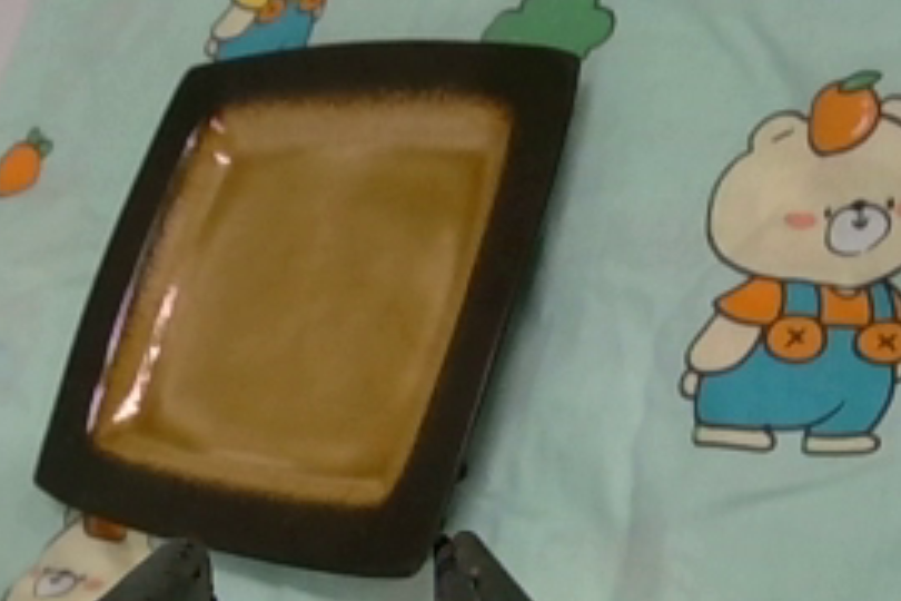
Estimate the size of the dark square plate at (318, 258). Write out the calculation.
Actual size ~ 19.7 cm
Opposite edges: (221, 548), (389, 45)
Size in pixels = sqrt((389 - 221)**2 + (548 - 45)**2) = 530 px
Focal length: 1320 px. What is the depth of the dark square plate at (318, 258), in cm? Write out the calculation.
Distance = focal length * actual size / size in pixels = 1320 * 19.7 / 530 = 49.1 cm
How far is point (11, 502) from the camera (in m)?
0.555
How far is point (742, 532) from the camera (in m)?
0.373
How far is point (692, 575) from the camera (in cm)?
37.7
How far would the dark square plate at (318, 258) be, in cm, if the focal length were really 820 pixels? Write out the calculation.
Distance = focal length * actual size / size in pixels = 820 * 19.7 / 530 = 30.5 cm
